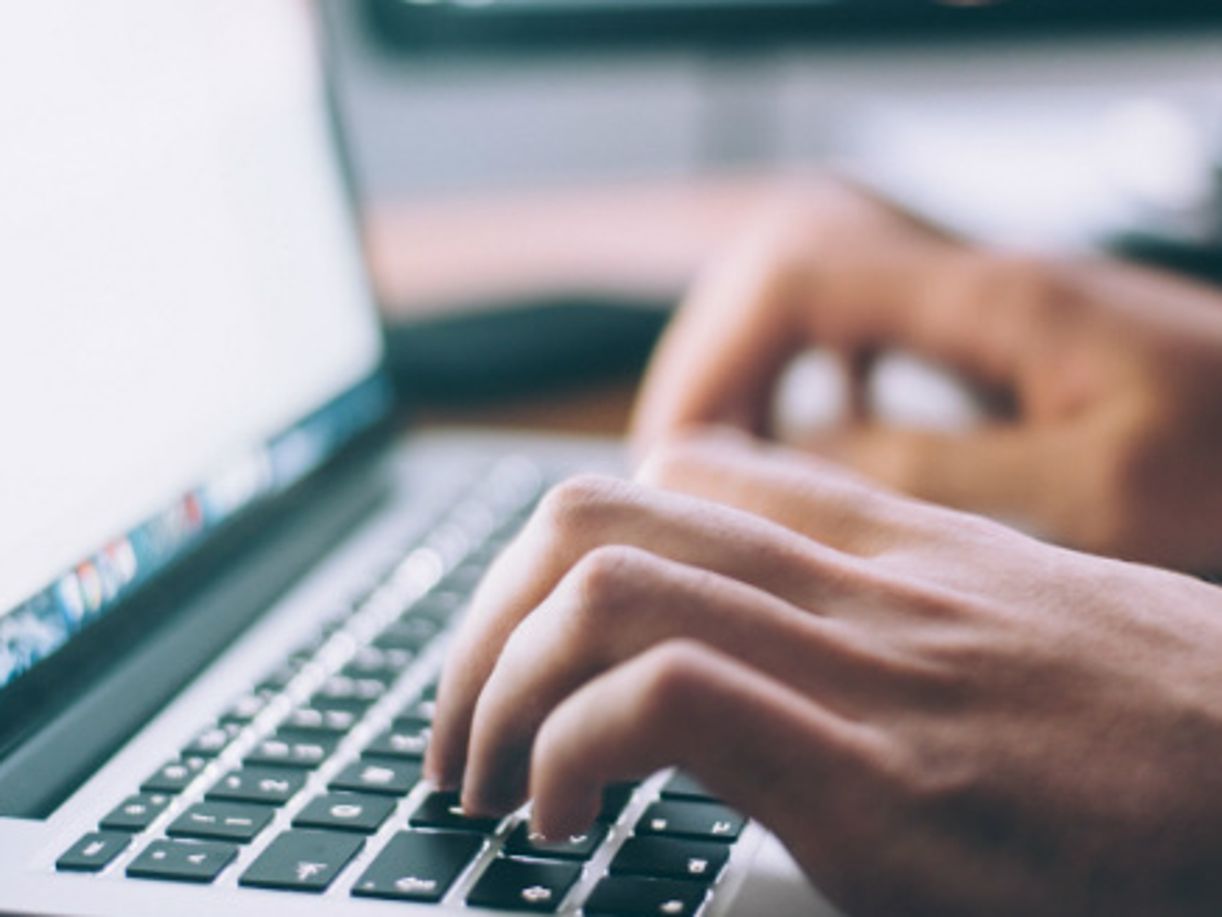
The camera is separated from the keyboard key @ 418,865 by 0.360 m.
